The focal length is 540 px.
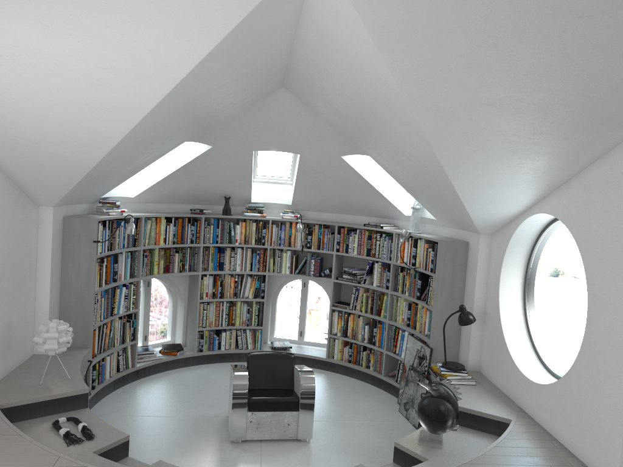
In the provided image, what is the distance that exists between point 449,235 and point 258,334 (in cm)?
307

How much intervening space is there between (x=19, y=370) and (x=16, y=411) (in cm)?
73

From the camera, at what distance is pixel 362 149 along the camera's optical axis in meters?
5.82

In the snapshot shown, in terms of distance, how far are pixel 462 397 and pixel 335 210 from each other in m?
3.34

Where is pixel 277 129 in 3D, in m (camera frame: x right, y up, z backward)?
(-0.39, 1.02, -6.22)

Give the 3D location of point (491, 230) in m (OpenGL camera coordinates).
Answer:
(1.86, -0.14, -5.57)

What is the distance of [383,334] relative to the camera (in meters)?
6.97

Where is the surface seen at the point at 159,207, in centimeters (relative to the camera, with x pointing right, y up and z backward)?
(-200, 14, -712)

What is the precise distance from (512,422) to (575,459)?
24.8 inches

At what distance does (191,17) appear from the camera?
2.66 metres

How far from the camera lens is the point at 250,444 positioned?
5.26 meters

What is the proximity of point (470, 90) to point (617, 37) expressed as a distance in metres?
0.78

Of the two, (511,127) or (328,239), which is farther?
(328,239)

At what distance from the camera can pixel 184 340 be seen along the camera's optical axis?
7.56m

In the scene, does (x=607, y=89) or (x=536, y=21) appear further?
(x=607, y=89)

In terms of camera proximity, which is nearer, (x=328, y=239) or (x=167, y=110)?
(x=167, y=110)

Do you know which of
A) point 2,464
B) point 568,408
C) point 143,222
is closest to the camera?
point 2,464

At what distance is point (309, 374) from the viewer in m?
5.46

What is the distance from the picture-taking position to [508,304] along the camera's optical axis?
5443mm

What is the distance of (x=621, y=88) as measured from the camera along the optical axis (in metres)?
3.12

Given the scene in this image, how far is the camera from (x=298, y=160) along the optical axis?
6.83 m

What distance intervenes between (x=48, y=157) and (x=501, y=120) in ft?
11.0

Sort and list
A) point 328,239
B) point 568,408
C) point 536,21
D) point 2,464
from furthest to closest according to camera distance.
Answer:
point 328,239 → point 568,408 → point 2,464 → point 536,21
